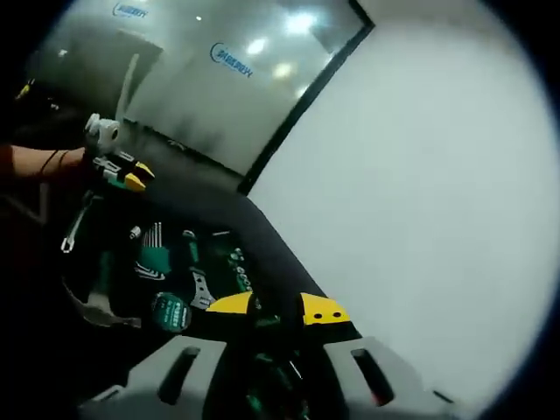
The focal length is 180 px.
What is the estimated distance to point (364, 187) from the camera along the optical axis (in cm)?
53.4

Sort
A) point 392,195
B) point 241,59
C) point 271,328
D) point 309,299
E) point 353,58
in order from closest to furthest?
point 309,299 → point 271,328 → point 392,195 → point 241,59 → point 353,58

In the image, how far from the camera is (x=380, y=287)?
0.407 metres

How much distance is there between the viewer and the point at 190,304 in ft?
0.620

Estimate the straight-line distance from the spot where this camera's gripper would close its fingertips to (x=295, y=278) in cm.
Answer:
35.5

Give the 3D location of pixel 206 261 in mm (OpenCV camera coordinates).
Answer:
(-117, 86, 284)

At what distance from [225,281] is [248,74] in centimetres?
85.1

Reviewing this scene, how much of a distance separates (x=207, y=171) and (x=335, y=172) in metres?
0.609

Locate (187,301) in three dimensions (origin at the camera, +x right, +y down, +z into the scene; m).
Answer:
(-0.111, 0.114, 0.190)

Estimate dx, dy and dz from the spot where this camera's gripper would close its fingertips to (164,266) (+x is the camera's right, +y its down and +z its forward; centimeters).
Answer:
(-16.7, 2.3, 8.4)

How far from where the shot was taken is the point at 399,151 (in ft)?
1.537

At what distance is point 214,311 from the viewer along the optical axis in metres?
0.078

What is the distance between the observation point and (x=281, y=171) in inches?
33.56

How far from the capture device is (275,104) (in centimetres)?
83.5

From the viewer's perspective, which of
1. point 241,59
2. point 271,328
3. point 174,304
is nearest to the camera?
point 174,304

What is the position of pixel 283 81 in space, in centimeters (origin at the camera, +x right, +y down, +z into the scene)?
(3.2, -64.5, 78.0)

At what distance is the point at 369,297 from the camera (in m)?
0.417

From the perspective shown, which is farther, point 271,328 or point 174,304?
point 271,328

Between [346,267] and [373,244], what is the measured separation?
102 millimetres

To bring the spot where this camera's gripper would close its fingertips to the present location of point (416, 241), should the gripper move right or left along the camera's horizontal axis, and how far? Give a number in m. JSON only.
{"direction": "right", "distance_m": 0.345}

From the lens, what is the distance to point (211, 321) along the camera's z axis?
0.230 ft

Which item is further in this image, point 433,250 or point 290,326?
point 433,250

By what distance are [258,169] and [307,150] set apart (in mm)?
301

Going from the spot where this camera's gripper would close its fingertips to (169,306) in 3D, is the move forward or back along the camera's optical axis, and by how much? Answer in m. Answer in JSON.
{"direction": "forward", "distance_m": 0.037}

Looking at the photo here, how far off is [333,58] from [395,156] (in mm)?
786

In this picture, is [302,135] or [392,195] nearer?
[392,195]

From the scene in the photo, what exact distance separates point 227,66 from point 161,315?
898 mm
